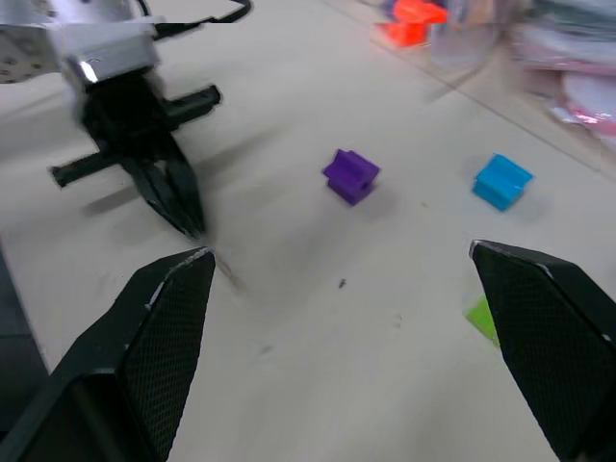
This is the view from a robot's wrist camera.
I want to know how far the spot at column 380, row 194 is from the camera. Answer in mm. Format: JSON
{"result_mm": 288}

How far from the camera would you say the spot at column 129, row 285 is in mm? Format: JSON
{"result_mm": 70}

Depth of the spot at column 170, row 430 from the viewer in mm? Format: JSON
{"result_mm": 70}

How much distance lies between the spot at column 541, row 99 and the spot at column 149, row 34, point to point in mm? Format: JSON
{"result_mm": 360}

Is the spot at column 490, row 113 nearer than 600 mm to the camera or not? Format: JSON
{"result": true}

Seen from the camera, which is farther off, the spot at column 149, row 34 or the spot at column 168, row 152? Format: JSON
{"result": "spot at column 168, row 152"}

